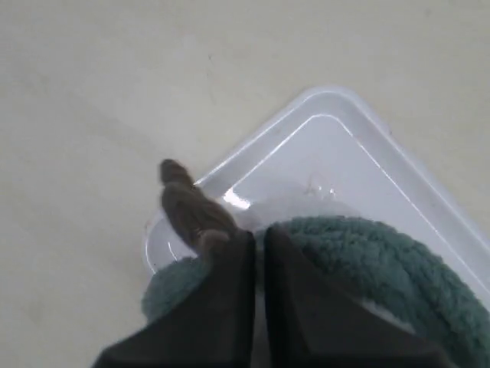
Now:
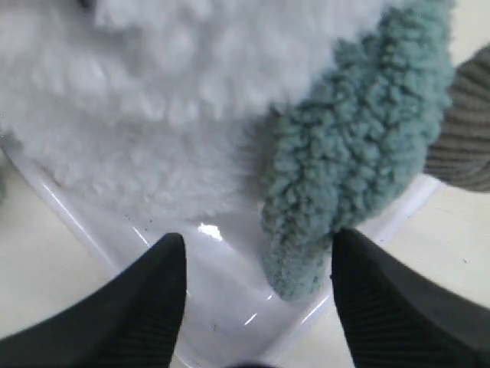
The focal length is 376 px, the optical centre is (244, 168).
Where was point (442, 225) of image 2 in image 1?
out of view
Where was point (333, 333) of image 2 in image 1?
out of view
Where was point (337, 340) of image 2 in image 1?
out of view
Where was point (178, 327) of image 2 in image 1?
on the gripper
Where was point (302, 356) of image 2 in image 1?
out of view
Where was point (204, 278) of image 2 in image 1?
out of view
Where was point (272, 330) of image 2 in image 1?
out of view
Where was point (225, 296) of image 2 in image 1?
out of view
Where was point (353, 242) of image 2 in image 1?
on the gripper
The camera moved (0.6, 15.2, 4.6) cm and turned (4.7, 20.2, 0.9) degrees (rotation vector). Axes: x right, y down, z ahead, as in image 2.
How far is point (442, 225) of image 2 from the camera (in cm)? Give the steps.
Match in image 1: out of view, so can't triangulate
Depth by eye ≈ 21.5 cm
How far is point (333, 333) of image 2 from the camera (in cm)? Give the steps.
Match in image 1: out of view, so can't triangulate
Depth by eye ≈ 18.9 cm
